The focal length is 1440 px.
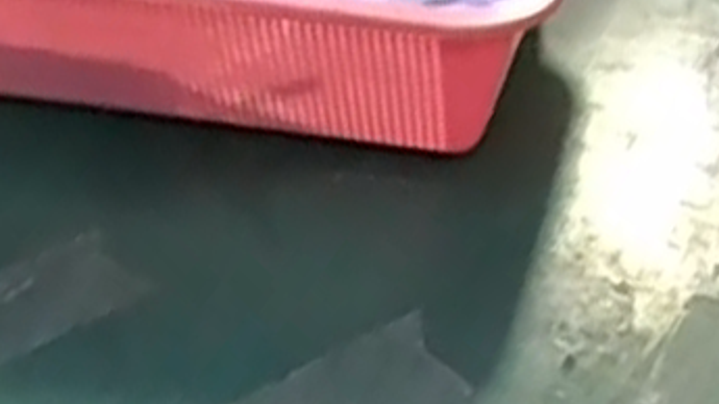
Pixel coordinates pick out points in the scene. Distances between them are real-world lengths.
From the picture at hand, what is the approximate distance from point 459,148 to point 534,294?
0.256 ft

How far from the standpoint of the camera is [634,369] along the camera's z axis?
0.466 metres

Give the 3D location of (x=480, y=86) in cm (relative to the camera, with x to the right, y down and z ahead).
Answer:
(4.5, -4.3, 52.9)

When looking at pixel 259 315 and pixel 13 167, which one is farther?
pixel 13 167

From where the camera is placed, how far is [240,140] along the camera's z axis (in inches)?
22.51

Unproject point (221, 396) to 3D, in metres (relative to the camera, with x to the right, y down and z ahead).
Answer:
(-0.043, 0.062, 0.464)

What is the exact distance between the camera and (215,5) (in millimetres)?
526

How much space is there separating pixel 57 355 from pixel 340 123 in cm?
14.5

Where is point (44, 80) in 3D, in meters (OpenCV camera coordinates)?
(-0.125, -0.049, 0.582)

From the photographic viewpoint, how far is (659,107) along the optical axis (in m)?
0.578

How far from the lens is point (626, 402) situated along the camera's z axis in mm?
455

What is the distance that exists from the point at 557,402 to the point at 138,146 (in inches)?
8.13

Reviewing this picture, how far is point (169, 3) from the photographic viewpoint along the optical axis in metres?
0.533

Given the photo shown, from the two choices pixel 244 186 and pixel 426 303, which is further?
pixel 244 186

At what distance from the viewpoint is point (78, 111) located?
59.5 cm

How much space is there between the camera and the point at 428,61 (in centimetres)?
51.4

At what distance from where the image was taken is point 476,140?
554 millimetres

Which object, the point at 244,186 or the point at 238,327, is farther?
the point at 244,186

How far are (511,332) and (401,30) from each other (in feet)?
0.366

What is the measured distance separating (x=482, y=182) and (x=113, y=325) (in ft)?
0.508

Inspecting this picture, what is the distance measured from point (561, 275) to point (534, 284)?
0.010 m
